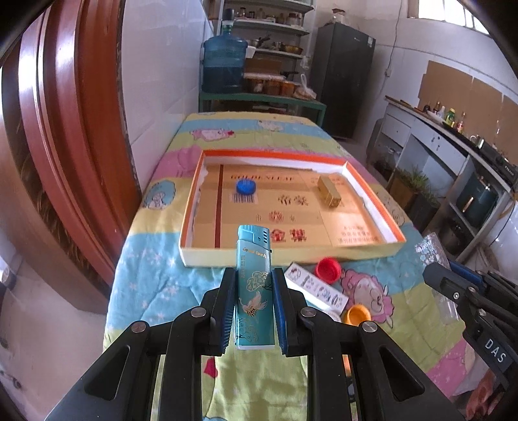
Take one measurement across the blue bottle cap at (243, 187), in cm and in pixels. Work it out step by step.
Real size ≈ 3.0 cm
Edges: (236, 187), (255, 187)
Size in the image = 255 − 236 = 19 px
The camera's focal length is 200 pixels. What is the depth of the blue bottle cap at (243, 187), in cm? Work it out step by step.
Depth = focal length × real size ÷ size in the image = 200 × 3.0 ÷ 19 = 31.6 cm
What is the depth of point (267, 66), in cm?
102.0
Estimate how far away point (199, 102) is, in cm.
101.1
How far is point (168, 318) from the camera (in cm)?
16.5
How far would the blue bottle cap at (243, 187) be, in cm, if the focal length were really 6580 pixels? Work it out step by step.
Depth = focal length × real size ÷ size in the image = 6580 × 3.0 ÷ 19 = 1038.9 cm
